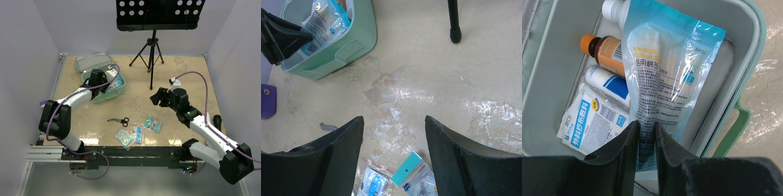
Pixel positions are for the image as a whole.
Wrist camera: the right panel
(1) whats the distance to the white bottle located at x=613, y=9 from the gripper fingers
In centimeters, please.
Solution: 15.5 centimeters.
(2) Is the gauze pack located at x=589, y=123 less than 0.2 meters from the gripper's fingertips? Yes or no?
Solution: Yes.
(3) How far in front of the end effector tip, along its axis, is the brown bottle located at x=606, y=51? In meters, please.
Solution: 0.095 meters.
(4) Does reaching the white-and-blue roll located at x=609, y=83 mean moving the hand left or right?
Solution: Left.
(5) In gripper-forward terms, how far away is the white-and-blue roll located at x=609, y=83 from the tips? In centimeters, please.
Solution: 7.6 centimeters.
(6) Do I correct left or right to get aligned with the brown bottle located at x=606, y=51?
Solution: Left.
